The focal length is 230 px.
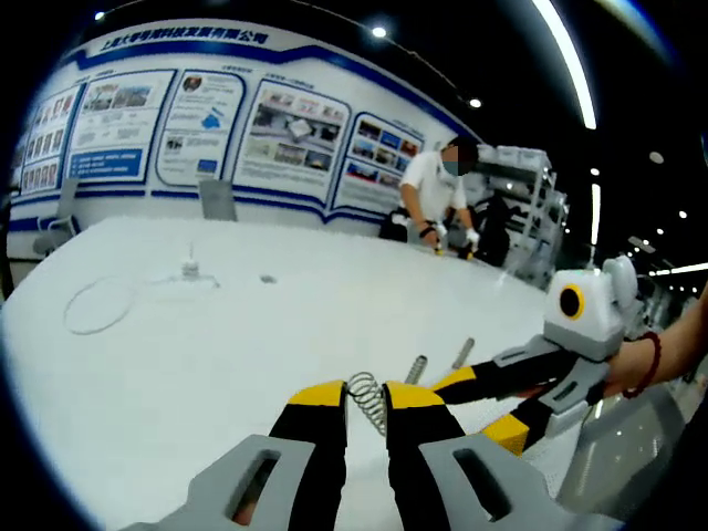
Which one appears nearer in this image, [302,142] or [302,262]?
[302,262]

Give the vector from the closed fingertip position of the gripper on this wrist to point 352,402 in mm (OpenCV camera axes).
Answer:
(-13, 89, 121)

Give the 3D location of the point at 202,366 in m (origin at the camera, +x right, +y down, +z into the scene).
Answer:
(-0.183, 0.111, 0.211)

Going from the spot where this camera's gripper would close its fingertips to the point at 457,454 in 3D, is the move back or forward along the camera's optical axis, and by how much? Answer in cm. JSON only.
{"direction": "back", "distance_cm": 6.8}

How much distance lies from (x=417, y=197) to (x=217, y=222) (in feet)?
3.669

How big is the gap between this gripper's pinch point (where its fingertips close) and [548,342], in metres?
0.169

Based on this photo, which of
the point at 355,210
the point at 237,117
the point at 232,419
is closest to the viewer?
the point at 232,419

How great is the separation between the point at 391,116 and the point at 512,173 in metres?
1.501

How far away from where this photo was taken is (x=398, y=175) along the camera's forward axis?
2557mm

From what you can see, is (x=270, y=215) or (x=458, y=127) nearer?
(x=270, y=215)

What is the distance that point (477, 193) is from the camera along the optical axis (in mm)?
2421

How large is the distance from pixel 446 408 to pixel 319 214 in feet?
7.662

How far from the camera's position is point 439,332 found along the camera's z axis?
0.444 meters

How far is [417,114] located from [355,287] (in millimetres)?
2700

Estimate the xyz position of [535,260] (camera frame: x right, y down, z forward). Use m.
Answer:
(2.481, -0.156, 2.653)

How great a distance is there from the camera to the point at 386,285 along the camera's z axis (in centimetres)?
62.3

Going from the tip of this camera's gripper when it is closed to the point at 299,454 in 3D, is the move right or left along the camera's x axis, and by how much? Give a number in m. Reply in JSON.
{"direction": "left", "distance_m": 0.020}

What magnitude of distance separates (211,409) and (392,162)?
270.7cm

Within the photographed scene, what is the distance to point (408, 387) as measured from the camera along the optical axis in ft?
0.307

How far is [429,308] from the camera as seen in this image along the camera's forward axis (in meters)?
0.553

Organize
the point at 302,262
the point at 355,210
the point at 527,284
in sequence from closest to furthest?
the point at 302,262 → the point at 527,284 → the point at 355,210

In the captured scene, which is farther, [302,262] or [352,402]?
[302,262]

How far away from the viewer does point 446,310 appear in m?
0.559

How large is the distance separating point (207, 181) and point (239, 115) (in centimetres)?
91.1

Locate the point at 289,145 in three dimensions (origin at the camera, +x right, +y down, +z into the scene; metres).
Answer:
(-0.649, -1.143, 1.840)

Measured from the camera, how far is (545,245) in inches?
100.90

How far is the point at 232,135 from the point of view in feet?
5.046
